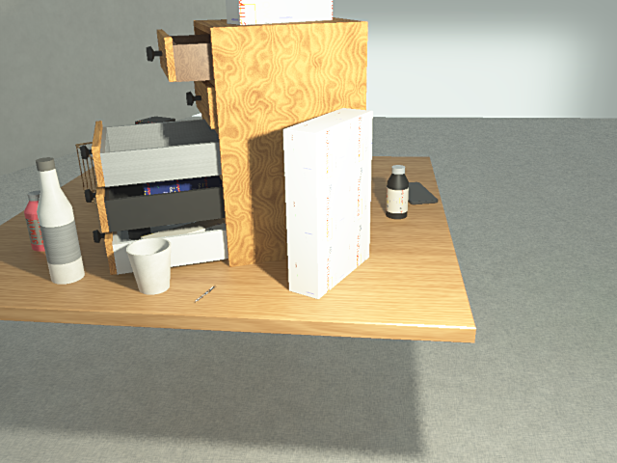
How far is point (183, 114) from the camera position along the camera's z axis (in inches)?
221.56

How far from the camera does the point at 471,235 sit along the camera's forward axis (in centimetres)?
289.9

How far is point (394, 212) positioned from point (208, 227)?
0.433 metres

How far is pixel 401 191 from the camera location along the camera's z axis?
1.331 meters

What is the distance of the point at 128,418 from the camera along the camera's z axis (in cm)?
171.6

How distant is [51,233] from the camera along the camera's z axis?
41.37 inches

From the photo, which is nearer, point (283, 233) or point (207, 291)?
point (207, 291)

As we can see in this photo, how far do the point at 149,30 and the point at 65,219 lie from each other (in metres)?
4.445

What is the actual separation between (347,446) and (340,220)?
2.714ft

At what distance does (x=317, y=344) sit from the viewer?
2.047 m

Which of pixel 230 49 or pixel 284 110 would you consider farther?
pixel 284 110

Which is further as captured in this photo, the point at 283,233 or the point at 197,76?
the point at 283,233

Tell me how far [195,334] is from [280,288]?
1159 mm

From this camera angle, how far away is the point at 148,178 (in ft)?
3.448

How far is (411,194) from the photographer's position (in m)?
1.491

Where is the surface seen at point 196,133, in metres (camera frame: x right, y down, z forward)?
(-0.242, -0.211, 1.257)

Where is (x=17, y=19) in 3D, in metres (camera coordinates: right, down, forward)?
(-1.956, -1.424, 3.933)
